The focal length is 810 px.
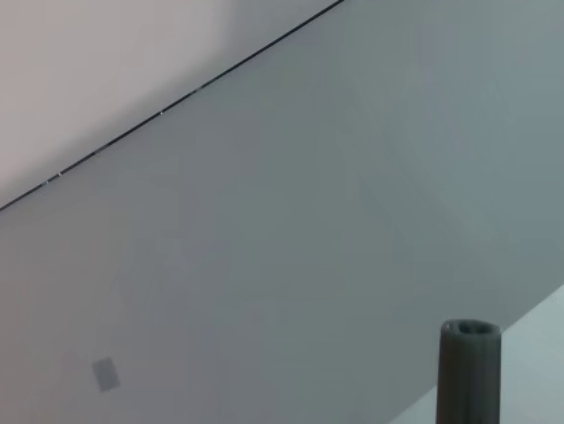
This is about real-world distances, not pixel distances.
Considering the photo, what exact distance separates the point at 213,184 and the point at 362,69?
0.23 meters

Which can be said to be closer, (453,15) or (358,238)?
(358,238)

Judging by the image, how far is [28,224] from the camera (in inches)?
32.78

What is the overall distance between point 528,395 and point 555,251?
7.211 feet

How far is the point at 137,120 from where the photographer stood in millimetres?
868

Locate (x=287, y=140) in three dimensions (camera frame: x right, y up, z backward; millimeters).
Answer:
(6, 80, -906)

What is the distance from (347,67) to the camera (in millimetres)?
946

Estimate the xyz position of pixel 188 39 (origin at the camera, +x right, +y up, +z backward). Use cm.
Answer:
(-9.2, 16.8, -79.7)

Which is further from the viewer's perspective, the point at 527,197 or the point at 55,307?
the point at 527,197

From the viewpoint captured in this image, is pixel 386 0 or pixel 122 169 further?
pixel 386 0

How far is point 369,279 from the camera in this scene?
86.8cm

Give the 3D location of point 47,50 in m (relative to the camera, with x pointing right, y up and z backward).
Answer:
(-0.189, 0.130, -0.655)

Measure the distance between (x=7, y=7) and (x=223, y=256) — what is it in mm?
360

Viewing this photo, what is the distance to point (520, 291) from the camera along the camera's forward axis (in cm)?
89.0

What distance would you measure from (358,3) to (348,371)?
1.420 ft

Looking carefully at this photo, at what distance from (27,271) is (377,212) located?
1.225 ft

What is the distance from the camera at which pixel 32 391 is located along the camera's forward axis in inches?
30.76

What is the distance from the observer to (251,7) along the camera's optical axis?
32.69 inches

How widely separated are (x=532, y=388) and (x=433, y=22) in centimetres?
226.7

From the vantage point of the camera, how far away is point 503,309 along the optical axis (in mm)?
881

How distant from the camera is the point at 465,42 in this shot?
98.0 centimetres
